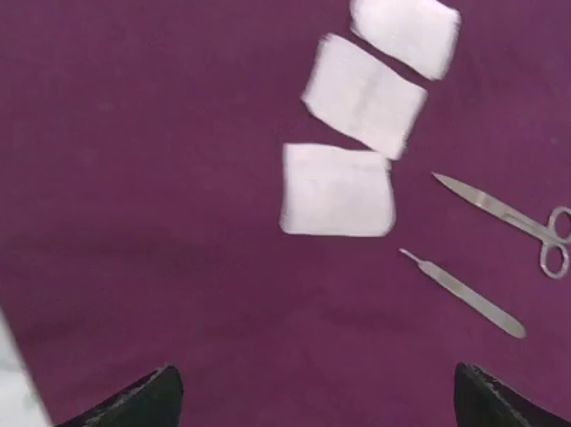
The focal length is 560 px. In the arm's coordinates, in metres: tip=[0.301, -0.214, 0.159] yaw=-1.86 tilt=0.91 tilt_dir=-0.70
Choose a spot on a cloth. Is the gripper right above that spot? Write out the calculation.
Cloth: at (104, 88)
Where the gripper would land: (194, 321)
Gap right in the image ~ -0.040 m
Gap up in the image ~ 0.108 m
Image right, in the arm's axes = (cos(yaw), sin(yaw)) = (cos(-1.86), sin(-1.86)) = (-0.285, -0.958)
Image up, in the arm's axes = (-sin(yaw), cos(yaw)) = (0.958, -0.285)
Move = gap right * image right + gap up * image up = -0.040 * (-0.285, -0.958) + 0.108 * (0.958, -0.285) = (0.115, 0.008) m
Goal = tip + move = (0.301, -0.214) + (0.115, 0.008) = (0.416, -0.206) m
Distance to move = sqrt(0.115**2 + 0.008**2) = 0.115 m
Lined up (within 0.02 m)? 0.115 >= 0.02, so no
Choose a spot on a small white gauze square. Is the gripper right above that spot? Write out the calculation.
Small white gauze square: at (354, 91)
Where the gripper would land: (194, 321)
Gap right in the image ~ 0.090 m
Gap up in the image ~ 0.127 m
Image right, in the arm's axes = (cos(yaw), sin(yaw)) = (cos(-1.86), sin(-1.86)) = (-0.285, -0.958)
Image up, in the arm's axes = (-sin(yaw), cos(yaw)) = (0.958, -0.285)
Move = gap right * image right + gap up * image up = 0.090 * (-0.285, -0.958) + 0.127 * (0.958, -0.285) = (0.096, -0.122) m
Goal = tip + move = (0.301, -0.214) + (0.096, -0.122) = (0.397, -0.336) m
Distance to move = sqrt(0.096**2 + (-0.122)**2) = 0.155 m
Lined up (within 0.02 m)? 0.155 >= 0.02, so no
